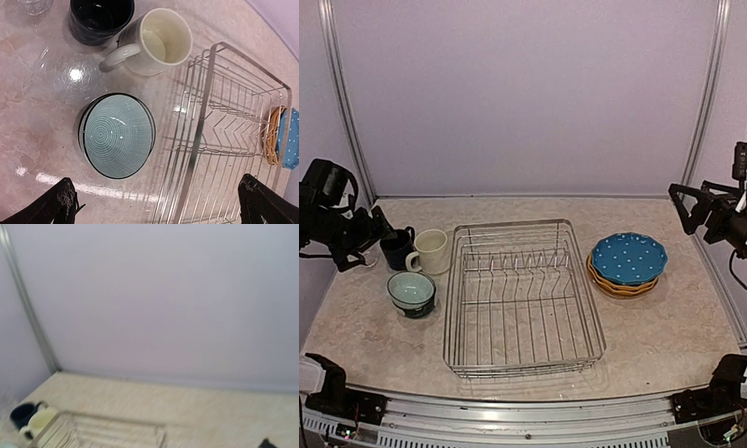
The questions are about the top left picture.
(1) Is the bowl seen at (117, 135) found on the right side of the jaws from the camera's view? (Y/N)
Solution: N
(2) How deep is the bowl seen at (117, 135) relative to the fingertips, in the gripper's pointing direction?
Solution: ~171 mm
